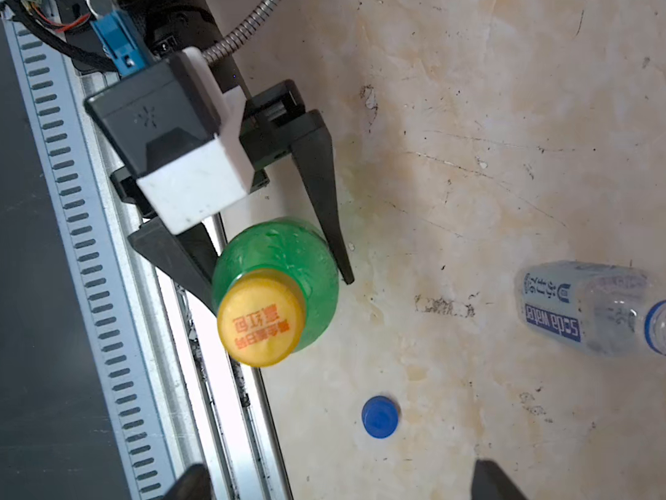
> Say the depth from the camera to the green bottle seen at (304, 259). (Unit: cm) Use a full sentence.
The distance from the camera to the green bottle seen at (304, 259) is 20.5 centimetres.
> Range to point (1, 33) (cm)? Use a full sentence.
The distance between the camera and point (1, 33) comes out to 36.4 centimetres.
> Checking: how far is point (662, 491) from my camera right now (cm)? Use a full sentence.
From where the picture was taken, point (662, 491) is about 39.2 centimetres away.
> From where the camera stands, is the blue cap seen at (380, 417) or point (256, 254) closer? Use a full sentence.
When the blue cap seen at (380, 417) and point (256, 254) are compared by distance to the camera, the closer is point (256, 254).
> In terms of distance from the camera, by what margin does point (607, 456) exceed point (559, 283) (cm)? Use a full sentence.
The front-to-back separation from point (559, 283) back to point (607, 456) is 8.2 centimetres.
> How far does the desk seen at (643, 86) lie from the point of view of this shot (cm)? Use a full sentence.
The distance between the camera and the desk seen at (643, 86) comes out to 39.2 centimetres.
